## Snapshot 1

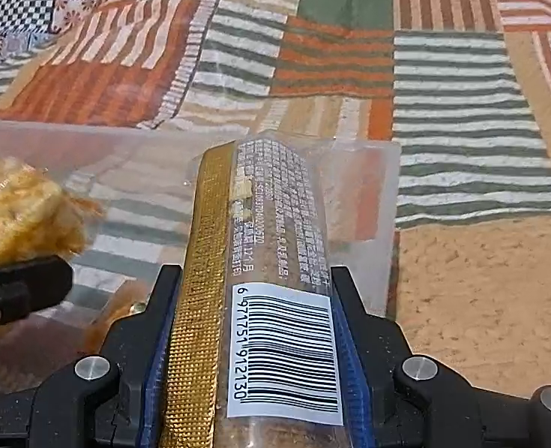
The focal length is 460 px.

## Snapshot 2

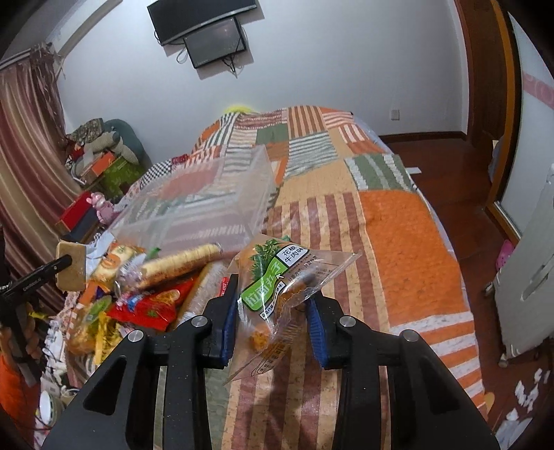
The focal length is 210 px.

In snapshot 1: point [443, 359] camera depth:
18 centimetres
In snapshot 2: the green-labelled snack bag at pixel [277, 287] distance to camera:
10 centimetres
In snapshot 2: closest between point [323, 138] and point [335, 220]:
point [335, 220]
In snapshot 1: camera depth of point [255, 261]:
10 centimetres
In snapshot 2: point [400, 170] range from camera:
28 centimetres
